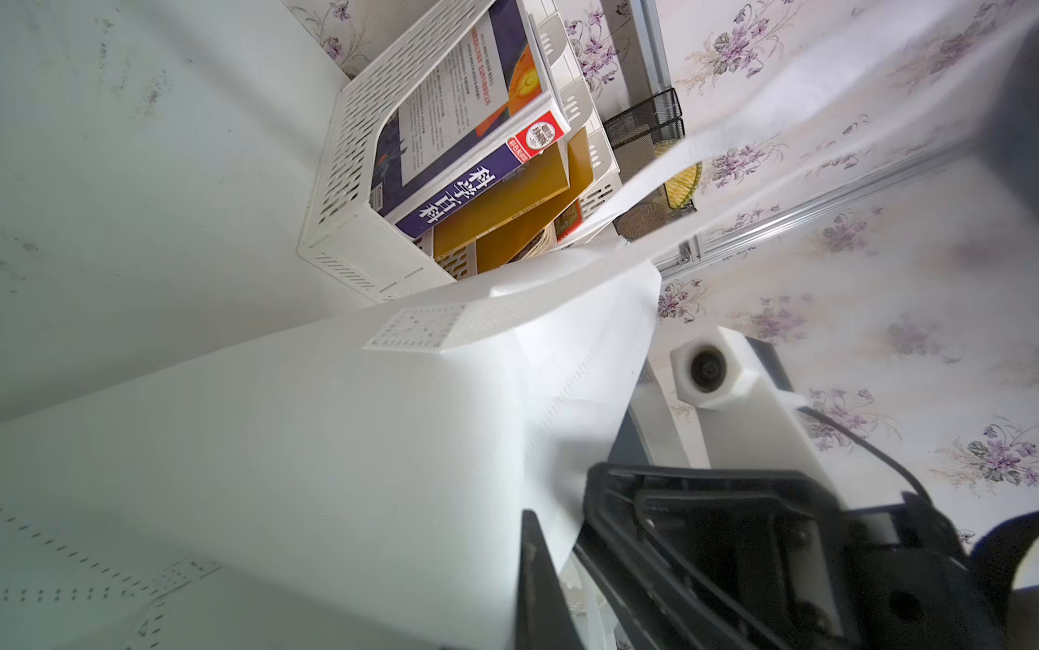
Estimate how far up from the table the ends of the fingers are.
22.1 cm
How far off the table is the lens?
27.4 cm
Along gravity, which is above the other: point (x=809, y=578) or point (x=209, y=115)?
Point (x=809, y=578)
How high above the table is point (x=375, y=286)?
2.3 cm
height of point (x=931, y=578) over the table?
31.2 cm
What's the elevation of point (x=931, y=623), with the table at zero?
30.7 cm
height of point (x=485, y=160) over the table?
18.3 cm
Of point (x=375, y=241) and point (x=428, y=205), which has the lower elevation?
Point (x=375, y=241)
